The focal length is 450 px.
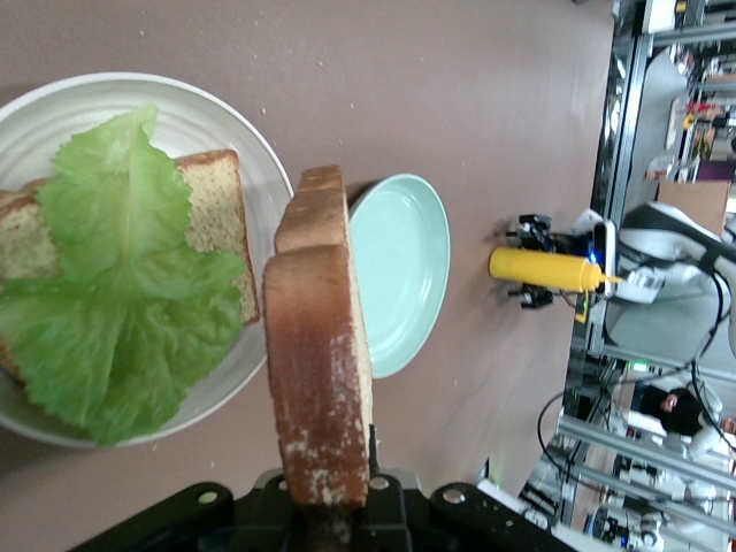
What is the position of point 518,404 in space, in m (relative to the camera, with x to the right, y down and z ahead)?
(0.320, 0.271, 0.974)

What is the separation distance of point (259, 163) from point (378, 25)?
0.19m

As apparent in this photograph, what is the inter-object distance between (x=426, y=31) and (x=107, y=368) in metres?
0.42

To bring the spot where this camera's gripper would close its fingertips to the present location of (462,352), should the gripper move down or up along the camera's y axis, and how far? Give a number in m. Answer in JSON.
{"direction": "down", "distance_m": 0.045}

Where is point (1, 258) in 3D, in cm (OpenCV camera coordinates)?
(-15.9, -1.0, 19.0)

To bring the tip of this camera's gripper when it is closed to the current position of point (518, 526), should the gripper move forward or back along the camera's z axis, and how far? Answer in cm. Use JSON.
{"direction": "back", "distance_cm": 6.6}

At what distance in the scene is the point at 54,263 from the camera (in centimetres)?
20.1

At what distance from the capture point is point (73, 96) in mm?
206

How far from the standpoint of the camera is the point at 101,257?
207 mm

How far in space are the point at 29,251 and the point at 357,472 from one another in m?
0.19

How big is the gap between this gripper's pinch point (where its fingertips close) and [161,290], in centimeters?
13.1

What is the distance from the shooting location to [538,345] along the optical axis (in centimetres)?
103.5

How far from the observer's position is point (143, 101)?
23.3 cm

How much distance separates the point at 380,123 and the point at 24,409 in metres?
0.34

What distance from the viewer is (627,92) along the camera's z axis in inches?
63.24

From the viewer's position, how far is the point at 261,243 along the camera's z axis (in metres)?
0.32

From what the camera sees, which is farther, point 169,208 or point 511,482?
point 511,482

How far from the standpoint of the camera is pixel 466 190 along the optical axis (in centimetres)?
58.3

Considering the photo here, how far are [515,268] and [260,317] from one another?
1.492 feet

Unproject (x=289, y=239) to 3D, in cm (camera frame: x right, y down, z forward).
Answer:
(-2.1, -1.0, 11.1)

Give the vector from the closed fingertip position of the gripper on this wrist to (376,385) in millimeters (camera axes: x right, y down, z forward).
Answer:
(15, 53, 326)

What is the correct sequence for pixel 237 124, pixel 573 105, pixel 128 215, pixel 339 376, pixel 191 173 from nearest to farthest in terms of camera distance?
pixel 339 376 < pixel 128 215 < pixel 191 173 < pixel 237 124 < pixel 573 105

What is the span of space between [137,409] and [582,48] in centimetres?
102.0

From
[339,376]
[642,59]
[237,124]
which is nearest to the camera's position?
[339,376]

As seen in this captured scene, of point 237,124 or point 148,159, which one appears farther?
point 237,124

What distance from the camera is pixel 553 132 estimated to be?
0.84 metres

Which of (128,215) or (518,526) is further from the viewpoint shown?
(128,215)
